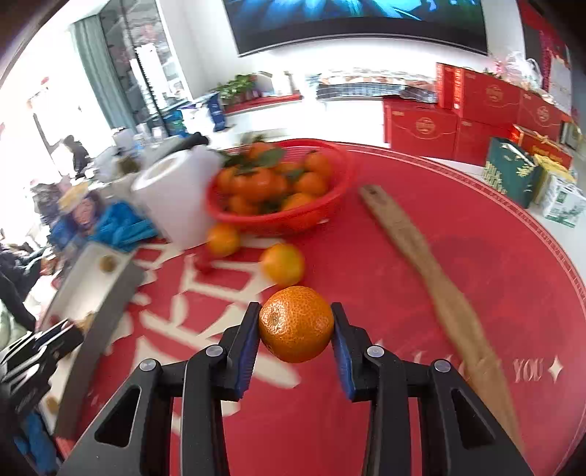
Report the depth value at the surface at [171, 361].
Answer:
~16.5 cm
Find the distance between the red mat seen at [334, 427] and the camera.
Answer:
~11.4 cm
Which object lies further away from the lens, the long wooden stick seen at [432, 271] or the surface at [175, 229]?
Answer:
the surface at [175, 229]
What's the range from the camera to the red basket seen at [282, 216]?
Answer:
~18.3 cm
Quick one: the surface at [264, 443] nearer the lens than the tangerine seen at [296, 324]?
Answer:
no
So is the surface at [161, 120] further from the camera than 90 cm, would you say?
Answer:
yes
